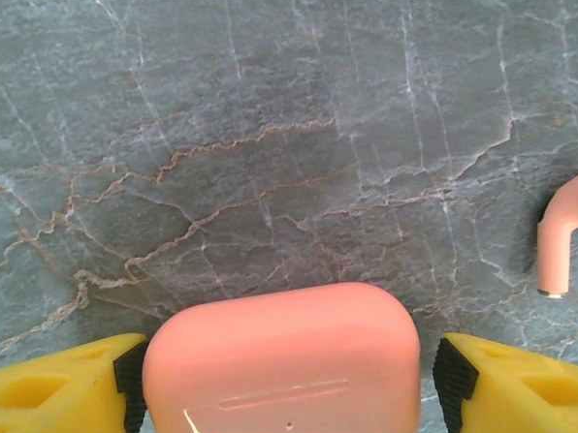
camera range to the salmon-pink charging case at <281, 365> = 7.5 cm
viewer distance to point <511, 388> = 6.4 cm
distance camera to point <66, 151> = 8.2 cm
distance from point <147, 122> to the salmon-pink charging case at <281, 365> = 5.8 cm
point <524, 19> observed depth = 8.1 cm
